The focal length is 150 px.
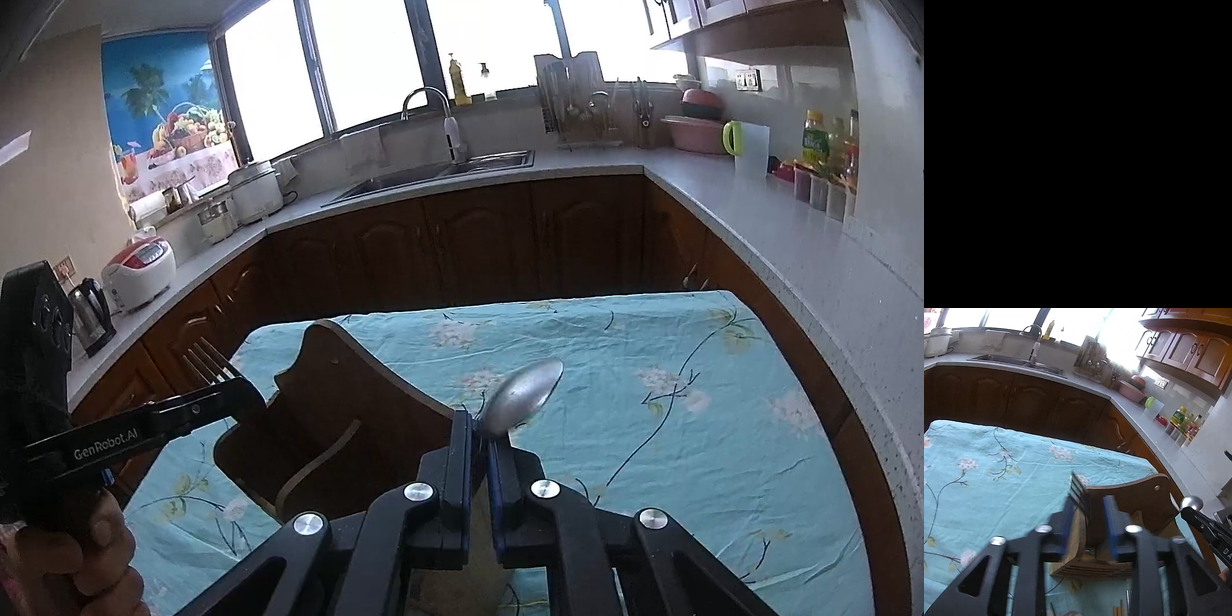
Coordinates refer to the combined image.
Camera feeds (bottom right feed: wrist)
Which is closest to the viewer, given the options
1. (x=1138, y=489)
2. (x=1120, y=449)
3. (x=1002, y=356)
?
(x=1138, y=489)

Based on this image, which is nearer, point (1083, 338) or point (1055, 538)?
point (1055, 538)

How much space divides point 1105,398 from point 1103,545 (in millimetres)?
1070

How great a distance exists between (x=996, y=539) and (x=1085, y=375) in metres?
1.49

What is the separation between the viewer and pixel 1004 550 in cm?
6.3

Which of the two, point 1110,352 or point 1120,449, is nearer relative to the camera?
point 1120,449

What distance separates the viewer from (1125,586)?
0.19 metres

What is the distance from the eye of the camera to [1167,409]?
1.16 metres

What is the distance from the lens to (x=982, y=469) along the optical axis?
27.3 centimetres

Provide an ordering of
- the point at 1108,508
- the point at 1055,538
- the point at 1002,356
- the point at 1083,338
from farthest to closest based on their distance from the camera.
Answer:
1. the point at 1083,338
2. the point at 1002,356
3. the point at 1108,508
4. the point at 1055,538

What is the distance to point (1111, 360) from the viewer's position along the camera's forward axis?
48.97 inches

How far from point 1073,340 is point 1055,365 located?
14.00 inches

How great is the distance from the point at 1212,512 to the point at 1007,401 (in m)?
1.32

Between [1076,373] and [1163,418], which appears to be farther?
[1076,373]

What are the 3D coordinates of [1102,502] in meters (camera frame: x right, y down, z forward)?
(0.025, 0.041, 0.154)

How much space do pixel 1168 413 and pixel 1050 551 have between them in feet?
4.68

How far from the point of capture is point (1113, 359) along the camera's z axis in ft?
4.78

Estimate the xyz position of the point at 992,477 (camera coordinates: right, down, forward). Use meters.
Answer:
(-0.171, 0.030, 0.271)

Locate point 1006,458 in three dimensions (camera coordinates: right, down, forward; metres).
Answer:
(-0.161, -0.007, 0.318)

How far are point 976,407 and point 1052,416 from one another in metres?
0.61

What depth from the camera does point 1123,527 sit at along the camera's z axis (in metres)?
0.08

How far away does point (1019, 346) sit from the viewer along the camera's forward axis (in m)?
1.09

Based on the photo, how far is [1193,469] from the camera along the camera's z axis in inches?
24.60
